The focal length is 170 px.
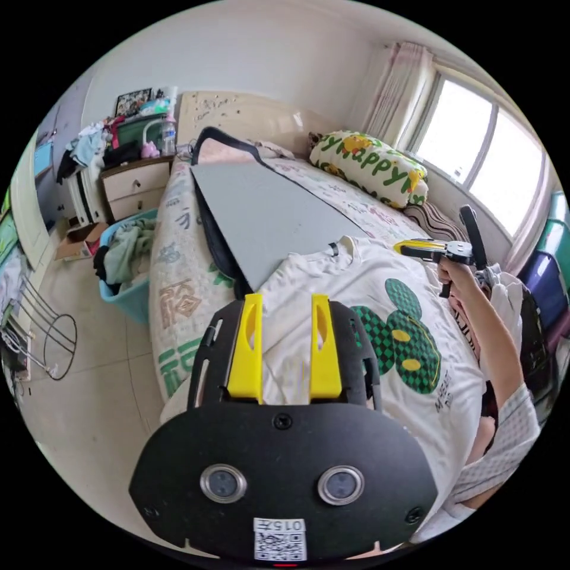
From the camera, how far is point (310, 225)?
1.301 ft

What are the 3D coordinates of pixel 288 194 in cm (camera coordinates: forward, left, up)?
(52.7, -0.6, 33.6)

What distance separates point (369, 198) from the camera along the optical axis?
0.918m

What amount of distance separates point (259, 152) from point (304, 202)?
0.829 metres

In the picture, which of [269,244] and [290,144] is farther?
[290,144]

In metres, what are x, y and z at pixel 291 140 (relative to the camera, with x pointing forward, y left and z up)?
(1.226, -0.050, 1.452)

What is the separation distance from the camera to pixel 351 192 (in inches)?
32.97

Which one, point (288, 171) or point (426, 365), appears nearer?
point (426, 365)

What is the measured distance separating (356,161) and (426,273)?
1.021 meters

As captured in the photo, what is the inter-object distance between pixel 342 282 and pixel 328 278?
2.7 cm

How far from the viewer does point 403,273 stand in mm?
372

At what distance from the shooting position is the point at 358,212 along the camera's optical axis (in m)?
0.611

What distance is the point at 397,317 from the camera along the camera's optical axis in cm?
25.9

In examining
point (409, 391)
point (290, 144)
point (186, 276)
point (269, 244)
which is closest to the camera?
point (409, 391)

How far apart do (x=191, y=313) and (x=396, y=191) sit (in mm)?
1319

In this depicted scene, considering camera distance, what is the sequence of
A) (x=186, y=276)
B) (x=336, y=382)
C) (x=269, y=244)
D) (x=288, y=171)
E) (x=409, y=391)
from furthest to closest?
(x=288, y=171) → (x=269, y=244) → (x=186, y=276) → (x=409, y=391) → (x=336, y=382)

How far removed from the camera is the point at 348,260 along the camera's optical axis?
331 millimetres

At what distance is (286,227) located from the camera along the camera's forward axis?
0.365 m

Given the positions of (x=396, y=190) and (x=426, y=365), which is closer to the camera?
(x=426, y=365)

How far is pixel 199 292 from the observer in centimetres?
22.7

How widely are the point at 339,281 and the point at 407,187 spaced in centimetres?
112.3

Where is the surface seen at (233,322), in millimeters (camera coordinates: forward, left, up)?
(92, 30, -18)

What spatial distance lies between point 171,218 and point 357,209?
680mm
